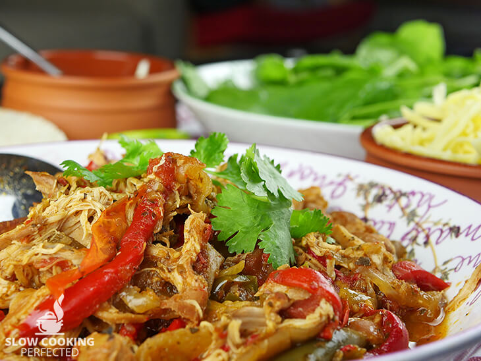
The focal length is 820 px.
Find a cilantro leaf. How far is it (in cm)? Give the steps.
Pixel: (119, 167)
Edges: (65, 175), (160, 150)
Apparent size = sqrt((160 - 65)^2 + (175 - 150)^2) = 98 px
Physical size: about 4.0 cm
Distance from the camera = focal length * physical size / apparent size = 820 * 4.0 / 98 = 33.5 cm
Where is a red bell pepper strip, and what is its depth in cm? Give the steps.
Pixel: (103, 275)
Edges: (39, 337), (163, 201)
Apparent size = sqrt((163 - 39)^2 + (337 - 201)^2) = 184 px
Physical size: about 6.5 cm
Distance from the camera = focal length * physical size / apparent size = 820 * 6.5 / 184 = 29.0 cm
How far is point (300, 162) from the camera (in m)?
0.419
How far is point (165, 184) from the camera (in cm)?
31.7
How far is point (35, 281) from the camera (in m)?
0.300
